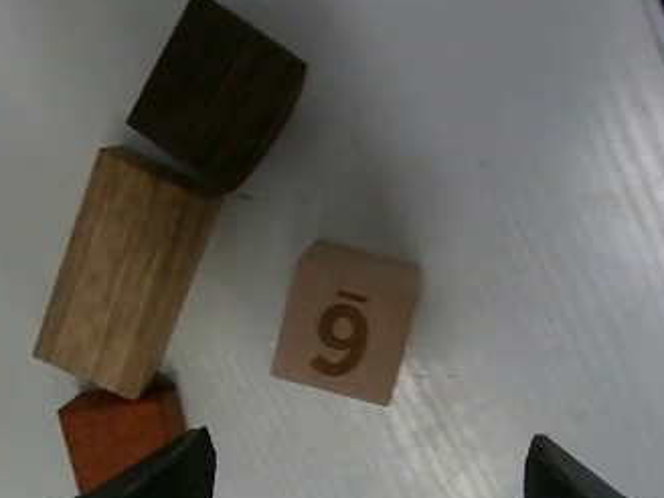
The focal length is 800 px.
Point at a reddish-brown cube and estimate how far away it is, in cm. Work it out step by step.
Position in the image: (122, 436)
Edge pixels: (67, 448), (182, 409)
Apparent size = √((182 - 67)² + (448 - 409)²) = 121 px
Physical size ≈ 3.3 cm
Distance from the camera = focal length × physical size / apparent size = 800 × 3.3 / 121 = 21.8 cm
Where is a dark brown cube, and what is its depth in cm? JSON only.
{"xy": [217, 92], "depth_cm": 18.1}
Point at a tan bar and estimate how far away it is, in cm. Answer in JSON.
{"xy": [126, 260], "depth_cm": 19.9}
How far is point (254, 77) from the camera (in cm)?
18.0
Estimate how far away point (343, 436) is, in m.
0.23
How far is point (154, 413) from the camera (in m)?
0.21
